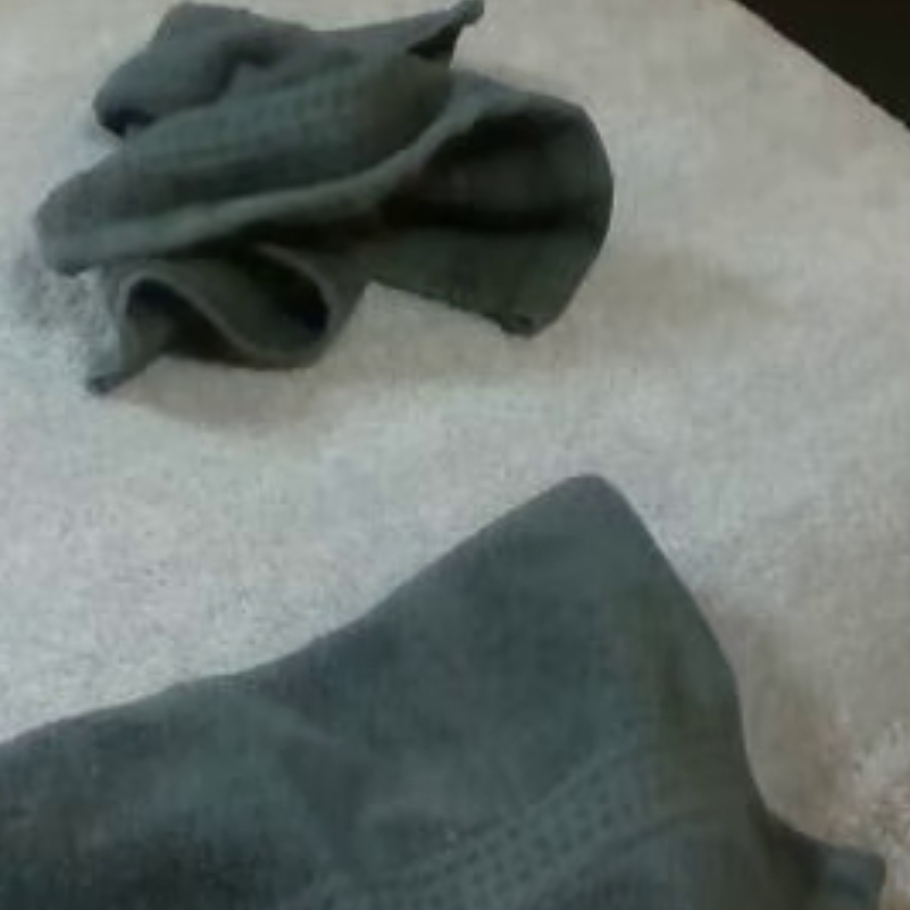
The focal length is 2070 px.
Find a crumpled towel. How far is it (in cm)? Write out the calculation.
Pixel: (328, 182)
Edge pixels: (37, 207), (600, 146)
Apparent size = √((600 - 37)² + (207 - 146)²) = 566 px
Real size ≈ 17.1 cm
Distance from the camera = focal length × real size / apparent size = 2070 × 17.1 / 566 = 62.5 cm
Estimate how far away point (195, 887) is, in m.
0.462
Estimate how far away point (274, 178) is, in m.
0.593
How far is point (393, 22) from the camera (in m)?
0.721
